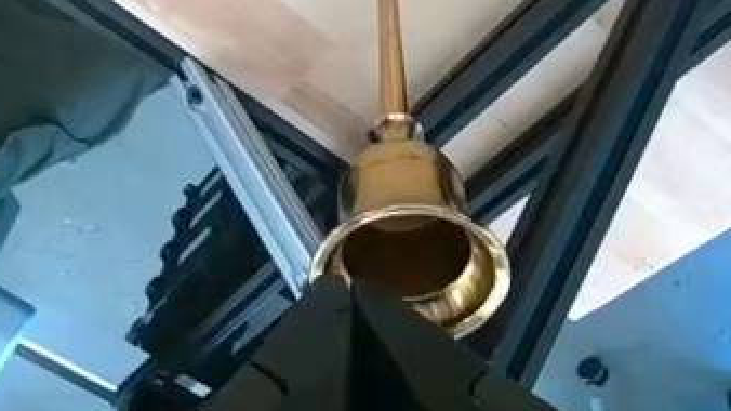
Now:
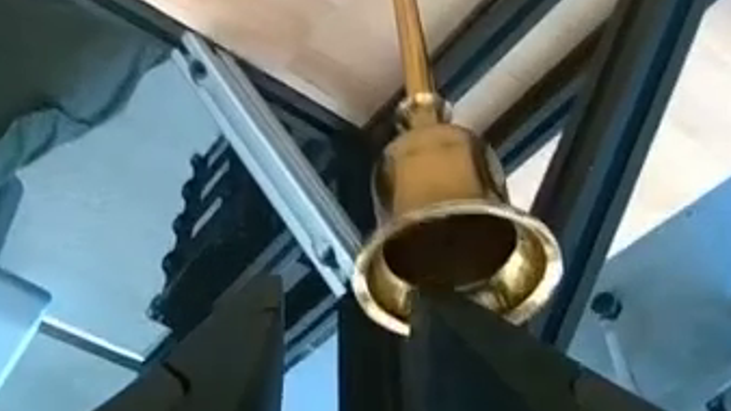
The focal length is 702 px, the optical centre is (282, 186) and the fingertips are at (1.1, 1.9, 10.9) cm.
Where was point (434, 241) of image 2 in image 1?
[394, 252]
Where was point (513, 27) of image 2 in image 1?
[498, 79]
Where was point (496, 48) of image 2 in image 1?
[479, 99]
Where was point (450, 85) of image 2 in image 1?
[434, 132]
